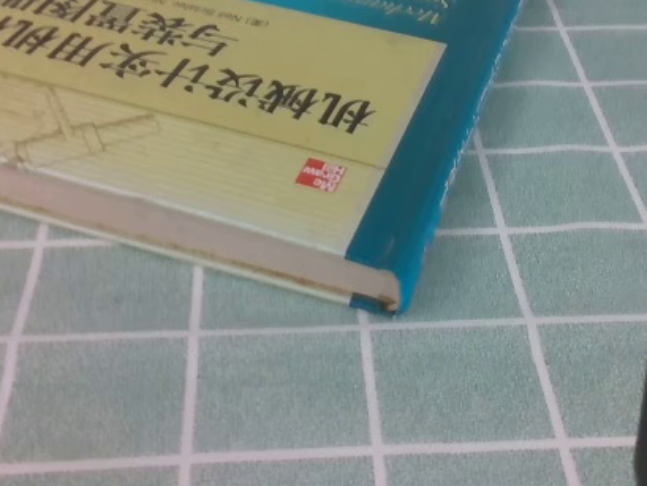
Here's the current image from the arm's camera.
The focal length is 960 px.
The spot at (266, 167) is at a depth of 29.5 centimeters.
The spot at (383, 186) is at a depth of 29.0 centimeters.
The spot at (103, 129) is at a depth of 30.7 centimeters.
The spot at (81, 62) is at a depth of 33.2 centimeters.
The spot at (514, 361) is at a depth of 27.0 centimeters.
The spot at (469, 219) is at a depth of 31.2 centimeters.
